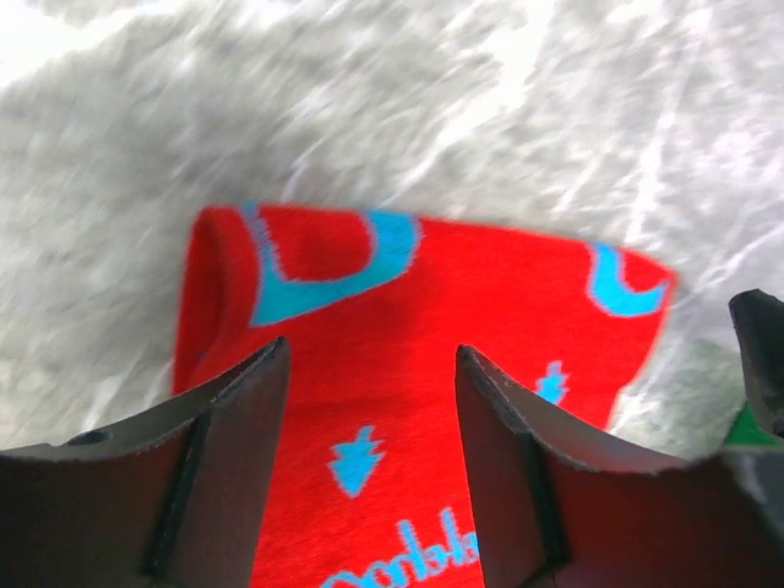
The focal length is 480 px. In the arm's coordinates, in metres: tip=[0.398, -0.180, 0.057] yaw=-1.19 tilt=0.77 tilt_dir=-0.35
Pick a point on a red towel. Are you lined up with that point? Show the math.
Red towel: at (374, 294)
Spot straight below the gripper: (325, 319)
Error right in the picture: about 0.020 m
Error up in the picture: about 0.007 m
Picture right, in the arm's axes = (cos(yaw), sin(yaw)) = (cos(-1.19), sin(-1.19)) = (0.372, -0.928)
Picture up, in the arm's axes = (-sin(yaw), cos(yaw)) = (0.928, 0.372)
Move = error right * picture right + error up * picture up = 0.020 * (0.372, -0.928) + 0.007 * (0.928, 0.372) = (0.014, -0.016) m
Target = tip + move = (0.398, -0.180) + (0.014, -0.016) = (0.412, -0.196) m
Distance to move = sqrt(0.014^2 + (-0.016)^2) = 0.021 m
Lined up (within 0.02 m)? 0.021 >= 0.02, so no
